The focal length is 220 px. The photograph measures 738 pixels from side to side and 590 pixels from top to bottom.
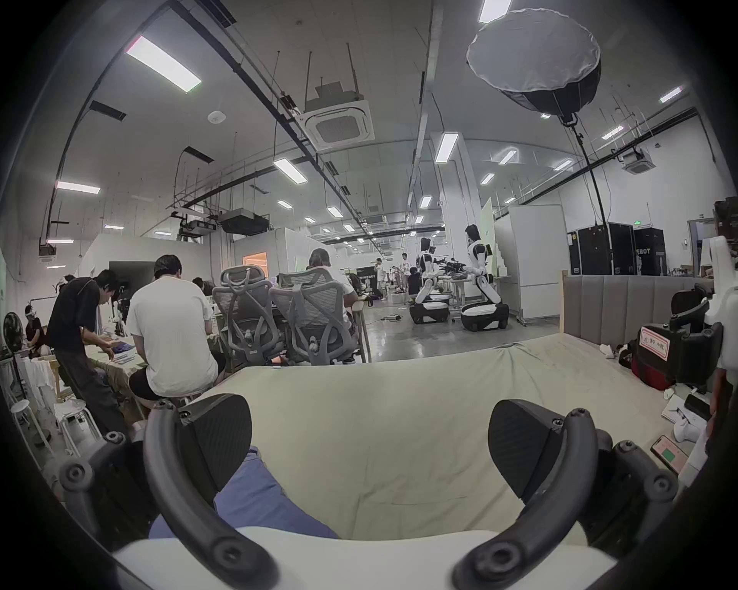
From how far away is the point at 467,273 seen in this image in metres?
3.069

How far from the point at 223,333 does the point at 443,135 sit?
448.8cm

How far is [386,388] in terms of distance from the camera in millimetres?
831

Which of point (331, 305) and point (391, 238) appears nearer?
point (331, 305)

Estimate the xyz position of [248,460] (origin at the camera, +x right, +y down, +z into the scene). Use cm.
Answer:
(-31.0, 42.2, 39.6)

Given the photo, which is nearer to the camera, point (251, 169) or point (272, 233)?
point (251, 169)

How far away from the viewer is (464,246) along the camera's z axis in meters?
5.546

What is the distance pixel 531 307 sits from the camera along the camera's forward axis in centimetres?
270.0

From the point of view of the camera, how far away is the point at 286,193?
22.861ft

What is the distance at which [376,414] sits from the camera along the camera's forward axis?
0.650m

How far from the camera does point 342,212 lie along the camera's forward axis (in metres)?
7.921

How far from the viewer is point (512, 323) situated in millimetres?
2879

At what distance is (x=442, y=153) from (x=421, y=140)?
0.850 m

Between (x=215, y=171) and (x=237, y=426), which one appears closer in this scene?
(x=237, y=426)

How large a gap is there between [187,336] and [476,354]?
4.948 feet

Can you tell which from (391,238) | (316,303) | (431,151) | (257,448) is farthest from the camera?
(391,238)

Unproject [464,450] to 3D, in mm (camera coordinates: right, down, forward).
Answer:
(236, 384, 421)

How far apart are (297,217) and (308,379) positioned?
7.981 m

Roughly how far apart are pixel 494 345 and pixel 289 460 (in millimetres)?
2384

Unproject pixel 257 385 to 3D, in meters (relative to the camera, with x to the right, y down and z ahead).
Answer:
(-0.550, 0.438, 0.926)

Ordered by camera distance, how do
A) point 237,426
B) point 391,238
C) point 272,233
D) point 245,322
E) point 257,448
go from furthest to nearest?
point 391,238 → point 272,233 → point 245,322 → point 257,448 → point 237,426

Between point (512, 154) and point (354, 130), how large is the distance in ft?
19.725

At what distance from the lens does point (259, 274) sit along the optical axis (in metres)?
1.587
